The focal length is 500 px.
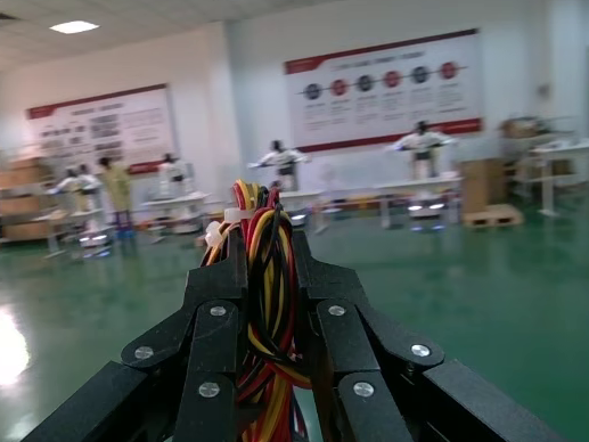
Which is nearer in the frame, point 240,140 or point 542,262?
point 542,262

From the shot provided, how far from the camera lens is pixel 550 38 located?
898.7cm

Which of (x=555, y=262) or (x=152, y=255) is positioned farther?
(x=152, y=255)

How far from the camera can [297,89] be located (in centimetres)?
925.1

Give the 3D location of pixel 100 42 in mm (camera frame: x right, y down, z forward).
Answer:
(-3493, -3215, 8704)

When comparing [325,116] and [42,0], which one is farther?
[325,116]

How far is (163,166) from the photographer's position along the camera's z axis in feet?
29.39

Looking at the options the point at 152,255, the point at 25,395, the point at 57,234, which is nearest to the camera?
the point at 25,395

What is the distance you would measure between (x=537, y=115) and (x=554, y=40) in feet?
4.02

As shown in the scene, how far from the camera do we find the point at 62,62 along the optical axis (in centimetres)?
937.2

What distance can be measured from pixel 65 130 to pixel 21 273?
373.1cm

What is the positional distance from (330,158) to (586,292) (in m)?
5.23

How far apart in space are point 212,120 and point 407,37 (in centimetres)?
374.6

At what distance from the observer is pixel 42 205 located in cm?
894.8

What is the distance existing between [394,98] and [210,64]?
133.78 inches

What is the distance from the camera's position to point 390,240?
731.5 centimetres

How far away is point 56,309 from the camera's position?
16.664 ft

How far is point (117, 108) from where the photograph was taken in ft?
30.97

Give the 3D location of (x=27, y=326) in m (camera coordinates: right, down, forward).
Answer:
(-2.629, 1.037, 4.573)

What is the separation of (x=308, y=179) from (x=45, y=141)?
534.2 centimetres

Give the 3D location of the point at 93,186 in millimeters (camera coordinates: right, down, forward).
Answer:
(-3600, -629, 8578)

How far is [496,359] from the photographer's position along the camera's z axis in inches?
135.72

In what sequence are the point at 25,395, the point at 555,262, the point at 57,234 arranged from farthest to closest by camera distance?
the point at 57,234 → the point at 555,262 → the point at 25,395
